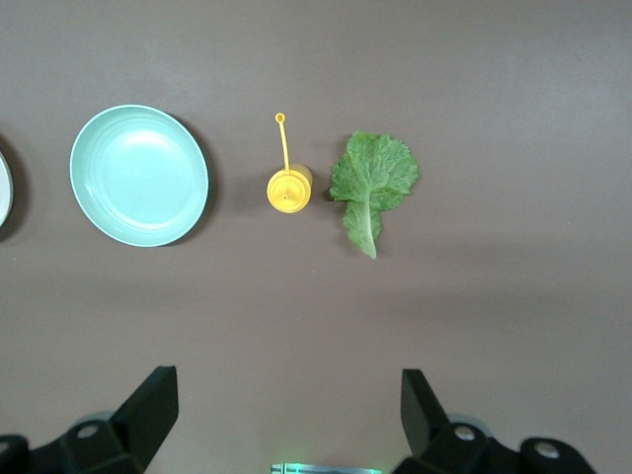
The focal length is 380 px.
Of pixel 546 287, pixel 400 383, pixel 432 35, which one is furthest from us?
pixel 400 383

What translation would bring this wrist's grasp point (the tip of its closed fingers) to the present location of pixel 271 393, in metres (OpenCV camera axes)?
(-0.069, 0.200, 0.475)

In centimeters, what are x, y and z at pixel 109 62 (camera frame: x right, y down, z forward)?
(-29.1, -24.5, 52.6)

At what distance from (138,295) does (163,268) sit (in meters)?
0.07

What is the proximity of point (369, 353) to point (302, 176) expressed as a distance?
0.33 meters

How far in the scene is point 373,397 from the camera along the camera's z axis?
63.3 centimetres

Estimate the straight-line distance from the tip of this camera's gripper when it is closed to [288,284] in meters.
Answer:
0.43

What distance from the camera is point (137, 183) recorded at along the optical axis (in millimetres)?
560

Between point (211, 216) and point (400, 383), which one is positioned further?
point (400, 383)

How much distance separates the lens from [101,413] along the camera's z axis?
66.1 centimetres

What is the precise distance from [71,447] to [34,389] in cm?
73.3

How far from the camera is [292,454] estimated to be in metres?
0.67

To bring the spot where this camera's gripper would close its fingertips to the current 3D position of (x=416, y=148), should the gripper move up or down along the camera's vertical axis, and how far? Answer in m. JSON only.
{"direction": "up", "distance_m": 0.187}

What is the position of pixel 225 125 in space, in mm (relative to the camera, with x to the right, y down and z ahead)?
(-132, -160, 540)

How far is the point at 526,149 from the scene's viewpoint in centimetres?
53.2

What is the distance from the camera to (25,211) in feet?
1.91

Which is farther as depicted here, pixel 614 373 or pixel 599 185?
pixel 614 373

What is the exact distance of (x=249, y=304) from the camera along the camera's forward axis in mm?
603

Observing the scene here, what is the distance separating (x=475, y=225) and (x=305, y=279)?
0.27m

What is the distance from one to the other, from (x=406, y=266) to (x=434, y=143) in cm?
18.3

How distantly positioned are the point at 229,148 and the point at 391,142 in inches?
9.03

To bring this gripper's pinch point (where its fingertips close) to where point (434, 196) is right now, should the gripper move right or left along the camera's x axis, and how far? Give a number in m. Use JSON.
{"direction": "right", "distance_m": 0.178}

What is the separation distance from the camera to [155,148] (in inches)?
21.55

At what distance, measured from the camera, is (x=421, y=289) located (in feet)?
1.92

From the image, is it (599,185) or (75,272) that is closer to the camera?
(599,185)

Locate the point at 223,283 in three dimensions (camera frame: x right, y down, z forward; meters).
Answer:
(-0.148, 0.071, 0.597)

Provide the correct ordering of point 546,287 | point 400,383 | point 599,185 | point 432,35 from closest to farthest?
point 432,35
point 599,185
point 546,287
point 400,383
